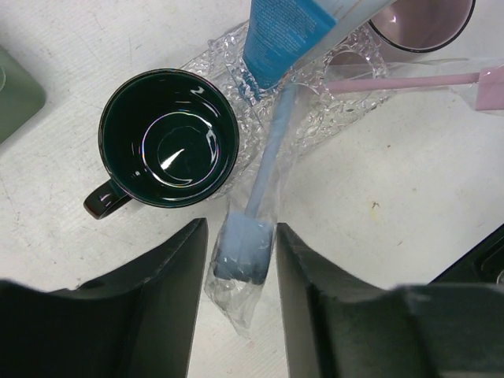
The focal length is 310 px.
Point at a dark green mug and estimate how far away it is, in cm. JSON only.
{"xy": [168, 138], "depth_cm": 27.1}
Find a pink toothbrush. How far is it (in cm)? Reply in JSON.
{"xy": [489, 80], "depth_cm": 15.7}
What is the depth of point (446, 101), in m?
0.317
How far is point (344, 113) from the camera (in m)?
0.217
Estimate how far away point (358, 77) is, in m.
0.218
